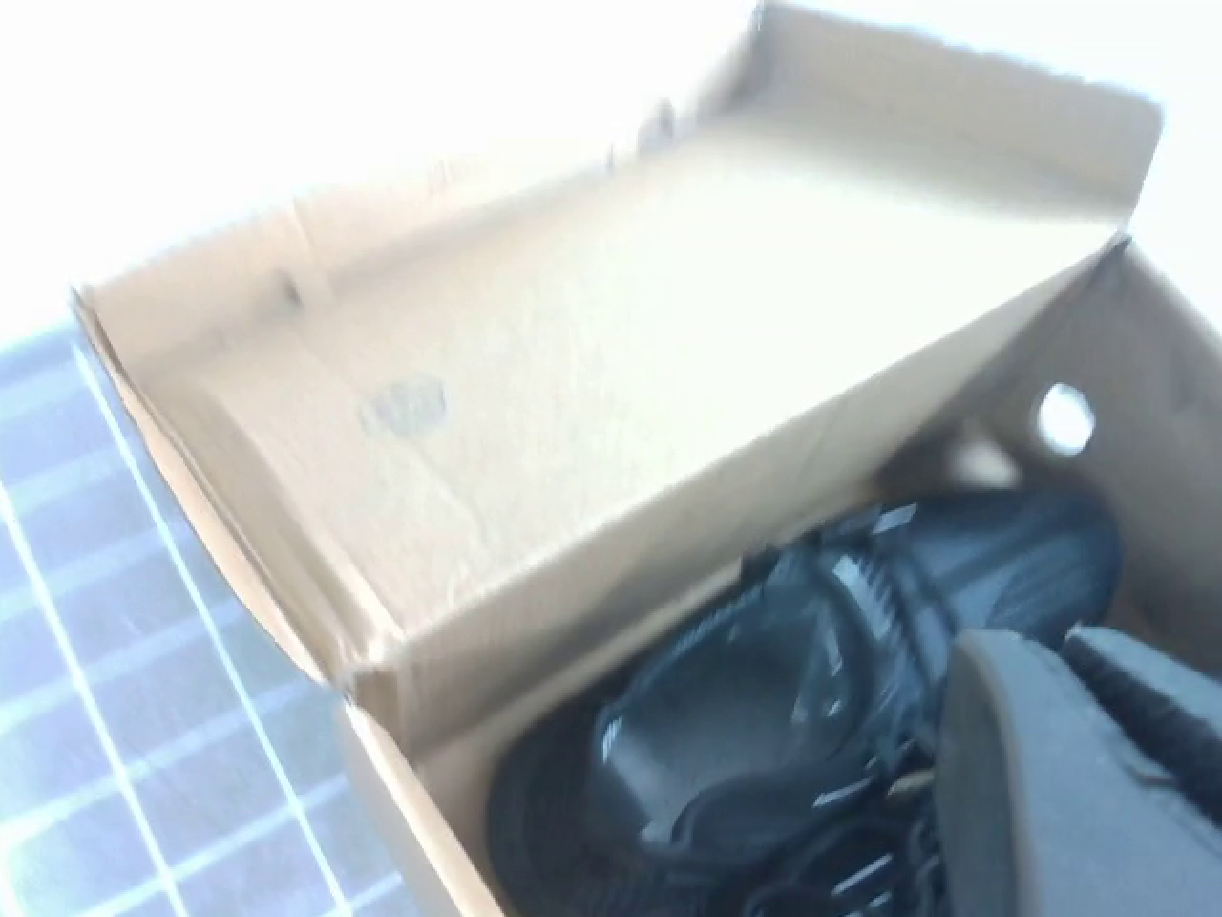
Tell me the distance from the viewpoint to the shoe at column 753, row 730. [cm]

35.6 cm

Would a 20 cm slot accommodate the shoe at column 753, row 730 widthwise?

yes

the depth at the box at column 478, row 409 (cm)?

36.7 cm

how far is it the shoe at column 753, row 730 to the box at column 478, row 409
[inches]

5.2 in

